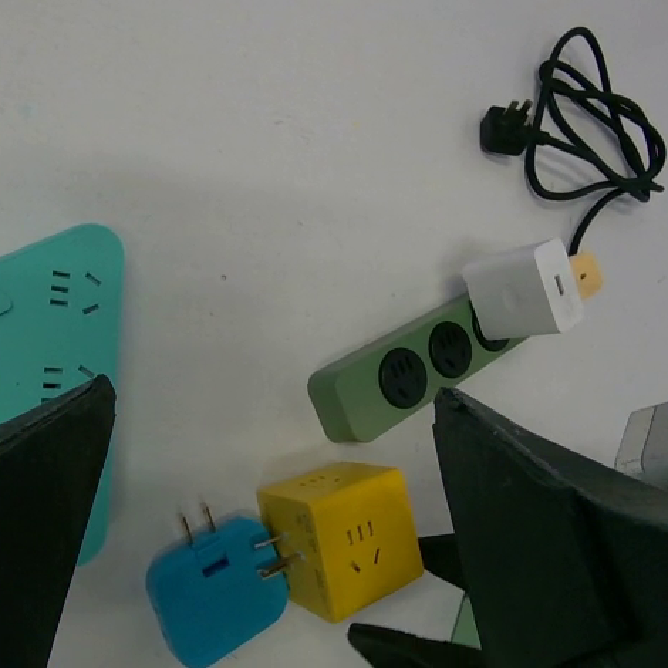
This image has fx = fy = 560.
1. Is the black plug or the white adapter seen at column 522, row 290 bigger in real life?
the white adapter
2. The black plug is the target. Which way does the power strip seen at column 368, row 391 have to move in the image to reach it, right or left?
right
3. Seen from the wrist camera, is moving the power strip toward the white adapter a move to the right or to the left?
right
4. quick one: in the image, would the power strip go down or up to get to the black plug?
up
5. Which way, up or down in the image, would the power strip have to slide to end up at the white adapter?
up
